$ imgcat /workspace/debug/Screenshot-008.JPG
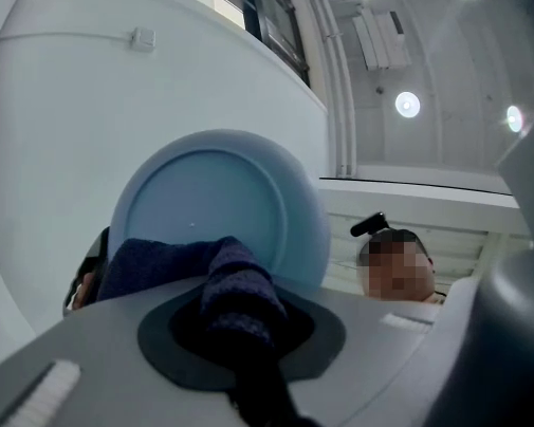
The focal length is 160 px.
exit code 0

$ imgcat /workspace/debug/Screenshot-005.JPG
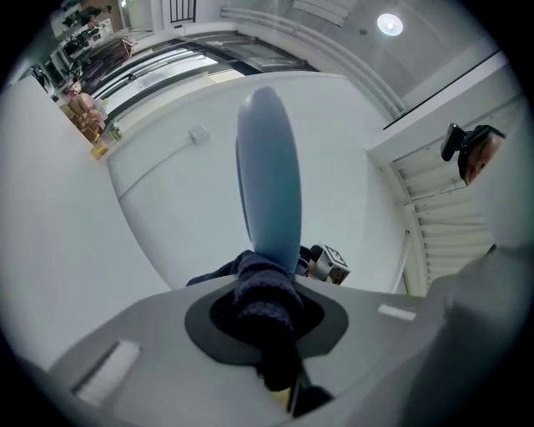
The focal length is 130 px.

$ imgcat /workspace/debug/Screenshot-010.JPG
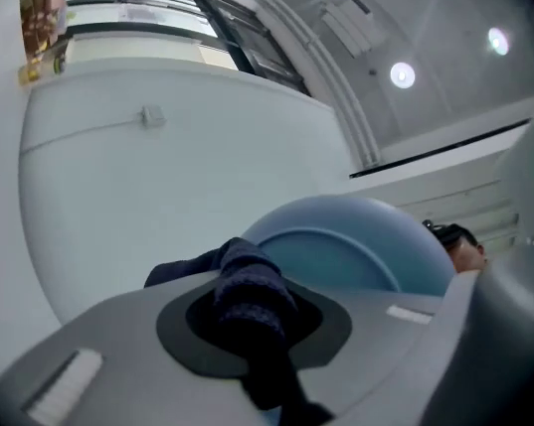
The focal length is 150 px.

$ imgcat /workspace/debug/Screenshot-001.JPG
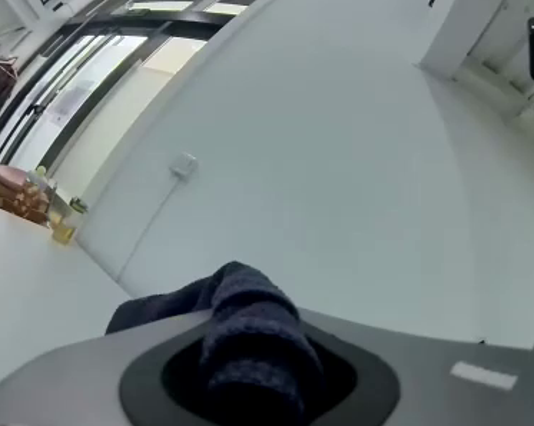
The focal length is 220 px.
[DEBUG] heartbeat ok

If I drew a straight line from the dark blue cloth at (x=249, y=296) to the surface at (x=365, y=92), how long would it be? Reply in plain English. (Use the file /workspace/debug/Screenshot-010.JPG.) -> Straight-line distance, the dark blue cloth at (x=249, y=296) to the surface at (x=365, y=92): 4.48 m.
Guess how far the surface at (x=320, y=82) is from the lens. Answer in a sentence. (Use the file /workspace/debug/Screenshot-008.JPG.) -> The camera is separated from the surface at (x=320, y=82) by 2.60 m.
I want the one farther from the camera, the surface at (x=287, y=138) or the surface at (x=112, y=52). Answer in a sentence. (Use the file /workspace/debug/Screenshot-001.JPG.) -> Of the surface at (x=287, y=138) and the surface at (x=112, y=52), the one farther from the camera is the surface at (x=112, y=52).
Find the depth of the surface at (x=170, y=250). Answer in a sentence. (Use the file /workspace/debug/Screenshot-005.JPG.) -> From the lens, the surface at (x=170, y=250) is about 0.45 m away.
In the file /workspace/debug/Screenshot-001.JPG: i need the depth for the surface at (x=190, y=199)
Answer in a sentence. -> In camera coordinates, the surface at (x=190, y=199) has a depth of 0.79 m.
